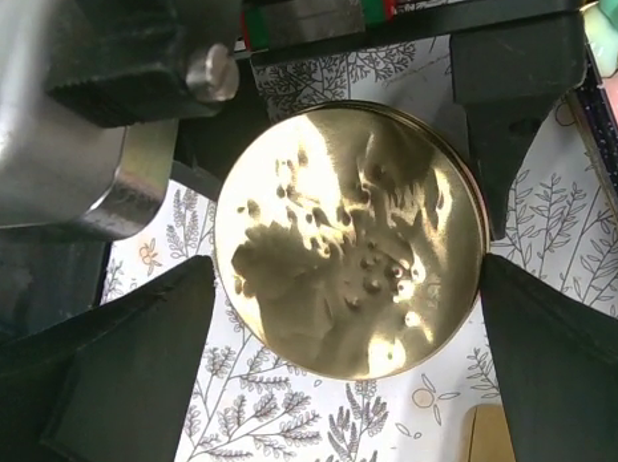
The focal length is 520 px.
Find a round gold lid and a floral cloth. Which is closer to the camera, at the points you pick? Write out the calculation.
Round gold lid: at (352, 235), depth ≈ 15.1 cm
Floral cloth: at (285, 440), depth ≈ 25.1 cm
Depths: 15.1 < 25.1
Closer: round gold lid
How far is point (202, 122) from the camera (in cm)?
16.7
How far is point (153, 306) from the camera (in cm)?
10.5
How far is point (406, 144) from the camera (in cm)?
14.3
